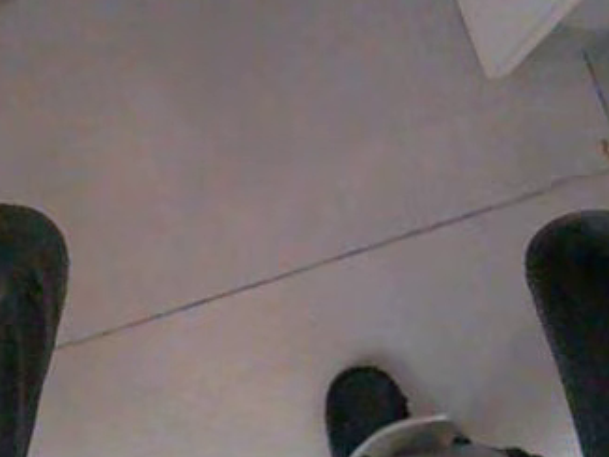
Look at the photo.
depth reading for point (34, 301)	8.7 centimetres
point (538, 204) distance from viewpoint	62.5 centimetres
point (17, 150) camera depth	63.6 centimetres
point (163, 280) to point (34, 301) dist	54.6 centimetres
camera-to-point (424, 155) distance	62.7 centimetres
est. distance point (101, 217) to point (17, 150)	9.5 centimetres
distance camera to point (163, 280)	62.5 centimetres
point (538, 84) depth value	63.0 centimetres
